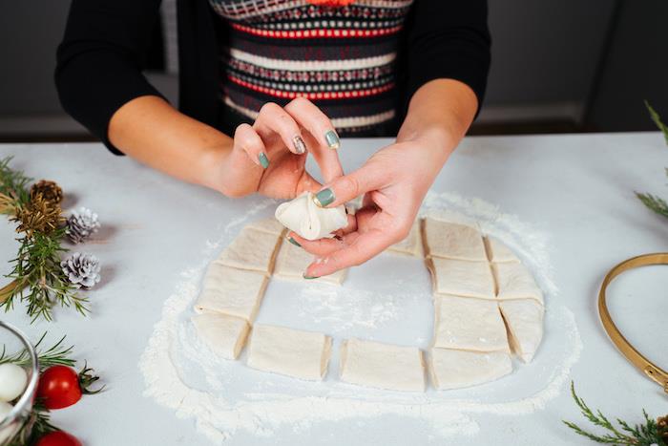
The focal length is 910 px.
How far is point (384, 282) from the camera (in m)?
0.801
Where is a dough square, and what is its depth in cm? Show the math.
Position in the image: (289, 351)
Opposite edges: (250, 345), (328, 358)
Size in the image = sqrt((328 - 250)**2 + (358 - 345)**2) = 79 px
Actual size ~ 6.3 cm
Depth = focal length * actual size / size in the image = 910 * 6.3 / 79 = 72.6 cm
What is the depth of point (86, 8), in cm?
89.1
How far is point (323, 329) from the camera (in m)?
0.752
